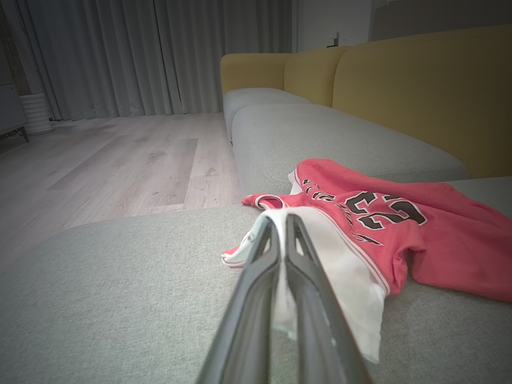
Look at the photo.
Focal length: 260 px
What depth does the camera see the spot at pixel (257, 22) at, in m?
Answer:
3.148
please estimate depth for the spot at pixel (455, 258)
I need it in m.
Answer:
0.220
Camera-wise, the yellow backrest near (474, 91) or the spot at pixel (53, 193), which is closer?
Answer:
yellow backrest near (474, 91)
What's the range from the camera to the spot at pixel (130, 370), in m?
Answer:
0.179
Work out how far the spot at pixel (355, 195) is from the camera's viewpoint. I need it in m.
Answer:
0.361
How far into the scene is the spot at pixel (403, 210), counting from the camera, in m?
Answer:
0.294
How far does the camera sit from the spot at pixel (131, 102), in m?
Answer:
3.296
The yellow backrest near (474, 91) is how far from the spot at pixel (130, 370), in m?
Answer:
0.912
